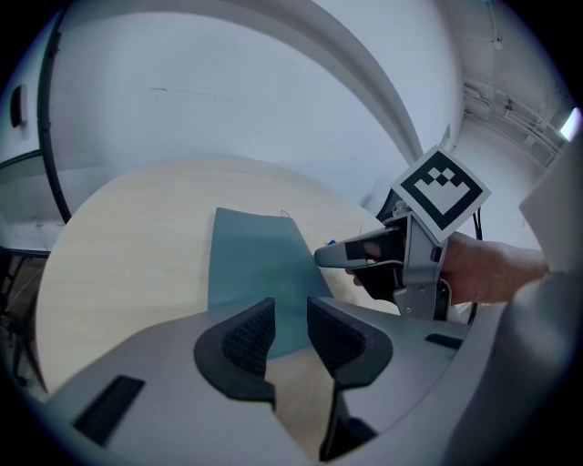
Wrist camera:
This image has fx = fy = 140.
what depth is the surface at (351, 234) at
Use centimetres. Format: JSON
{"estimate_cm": 37.4}
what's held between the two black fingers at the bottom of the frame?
Nothing, it's empty.
What is the true 3D distance from the spot seen at (260, 265) to the surface at (311, 136), in centimetres? Format: JSON
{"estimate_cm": 79.0}
Next: the surface at (407, 146) or the spot seen at (260, 265), which is closer to the camera? Format: JSON
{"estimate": "spot seen at (260, 265)"}
Taking depth into account, what's the distance between the surface at (351, 234) and the surface at (407, 146), in centimetres? Format: JSON
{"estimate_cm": 156.8}
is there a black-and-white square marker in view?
Yes, there's a black-and-white square marker on the right.
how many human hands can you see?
One human hand is visible.
